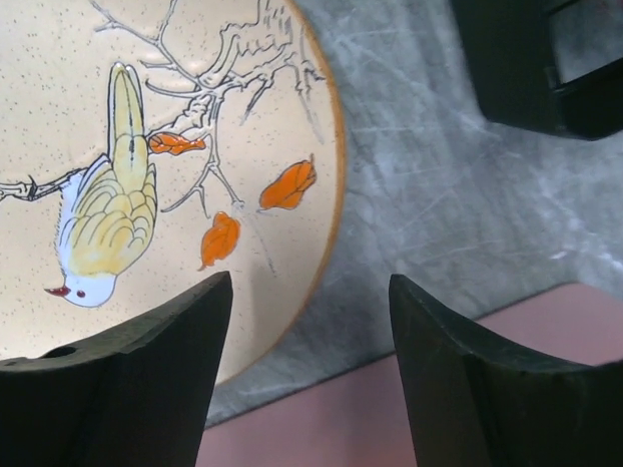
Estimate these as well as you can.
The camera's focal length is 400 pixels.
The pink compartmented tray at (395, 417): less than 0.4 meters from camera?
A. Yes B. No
A

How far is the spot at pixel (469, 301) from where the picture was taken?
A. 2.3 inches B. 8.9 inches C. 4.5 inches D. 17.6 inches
B

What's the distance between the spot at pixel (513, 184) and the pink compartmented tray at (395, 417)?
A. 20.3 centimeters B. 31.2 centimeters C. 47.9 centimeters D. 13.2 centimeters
D

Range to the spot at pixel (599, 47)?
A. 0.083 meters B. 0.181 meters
B

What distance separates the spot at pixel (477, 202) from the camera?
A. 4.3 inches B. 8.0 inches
B

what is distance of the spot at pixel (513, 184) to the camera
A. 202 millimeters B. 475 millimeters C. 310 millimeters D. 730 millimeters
A

